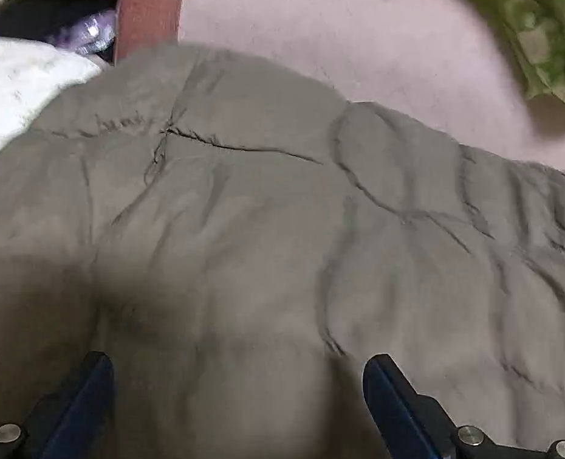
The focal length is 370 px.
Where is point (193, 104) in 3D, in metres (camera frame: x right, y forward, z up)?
(-0.048, 0.198, 0.071)

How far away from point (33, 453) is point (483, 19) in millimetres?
570

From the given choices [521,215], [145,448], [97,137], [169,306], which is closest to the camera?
[145,448]

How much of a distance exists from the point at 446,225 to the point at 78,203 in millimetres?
187

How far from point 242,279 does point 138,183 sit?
0.068 metres

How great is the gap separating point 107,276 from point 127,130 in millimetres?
86

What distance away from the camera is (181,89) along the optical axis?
206mm

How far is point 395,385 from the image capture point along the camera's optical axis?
9.4 cm

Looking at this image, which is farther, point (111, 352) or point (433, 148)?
point (433, 148)

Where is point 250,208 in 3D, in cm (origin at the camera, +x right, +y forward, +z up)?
(-1.4, 16.3, 0.9)

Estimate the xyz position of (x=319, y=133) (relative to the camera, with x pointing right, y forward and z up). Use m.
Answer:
(0.022, 0.209, 0.055)

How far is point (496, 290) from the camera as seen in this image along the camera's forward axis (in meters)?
0.171

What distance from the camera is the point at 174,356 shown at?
0.121 metres

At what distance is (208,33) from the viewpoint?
1.245ft

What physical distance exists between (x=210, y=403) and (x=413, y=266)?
107 millimetres

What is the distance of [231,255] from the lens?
14.8 cm

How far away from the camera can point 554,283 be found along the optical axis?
186 millimetres

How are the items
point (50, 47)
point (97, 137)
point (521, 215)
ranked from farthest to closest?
point (50, 47) > point (521, 215) > point (97, 137)

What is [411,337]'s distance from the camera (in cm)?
14.3

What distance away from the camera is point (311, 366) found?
0.419 ft

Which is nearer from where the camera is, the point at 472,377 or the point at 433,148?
the point at 472,377

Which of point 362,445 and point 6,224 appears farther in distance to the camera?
point 6,224
